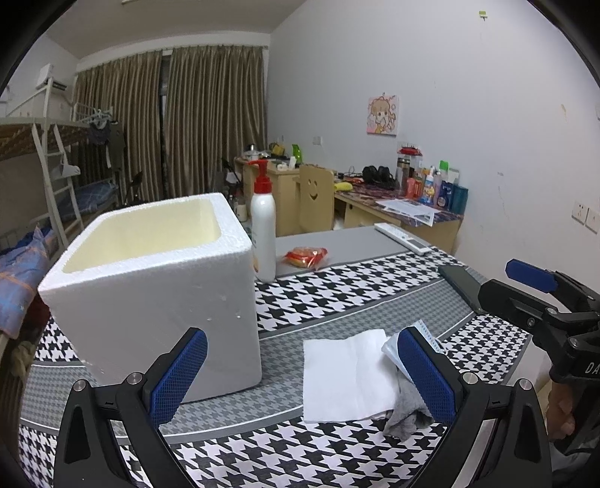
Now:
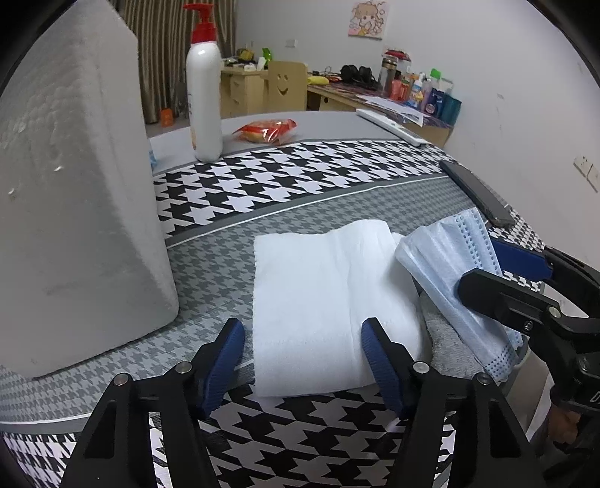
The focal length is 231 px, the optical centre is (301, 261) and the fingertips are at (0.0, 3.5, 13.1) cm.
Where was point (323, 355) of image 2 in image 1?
[340, 404]
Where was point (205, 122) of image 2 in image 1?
[265, 255]
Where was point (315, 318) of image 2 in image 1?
[337, 386]
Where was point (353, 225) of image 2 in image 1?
[362, 334]
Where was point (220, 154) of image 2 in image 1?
[274, 276]
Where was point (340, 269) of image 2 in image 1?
[353, 359]
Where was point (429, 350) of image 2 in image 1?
[397, 402]
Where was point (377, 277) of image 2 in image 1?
[374, 363]
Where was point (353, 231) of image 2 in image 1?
[362, 337]
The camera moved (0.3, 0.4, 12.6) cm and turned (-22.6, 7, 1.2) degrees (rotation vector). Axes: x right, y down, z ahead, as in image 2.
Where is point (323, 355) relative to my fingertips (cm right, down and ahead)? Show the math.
Match in image 1: (340, 404)
Lens distortion: too large to triangulate
Depth ≈ 12.0 cm
Right of the camera ≈ 1.2 cm
Down from the camera ≈ 5.2 cm
Offset = (right, down, depth) - fingertips = (1.2, 5.2, 12.0) - (0.0, 3.5, 13.1) = (1.2, 1.7, -1.1) cm
Between the fingers? maybe
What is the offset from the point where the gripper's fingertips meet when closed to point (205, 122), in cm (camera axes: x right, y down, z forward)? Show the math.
Match in image 1: (265, 255)
Lens distortion: too large to triangulate
Depth ≈ 20.1 cm
Right of the camera ≈ -10.4 cm
Down from the camera ≈ -15.0 cm
Offset = (right, down, depth) - fingertips = (-10.4, -15.0, 20.1) - (0.0, 3.5, 13.1) = (-10.4, -18.5, 7.0) cm
Between the fingers? no
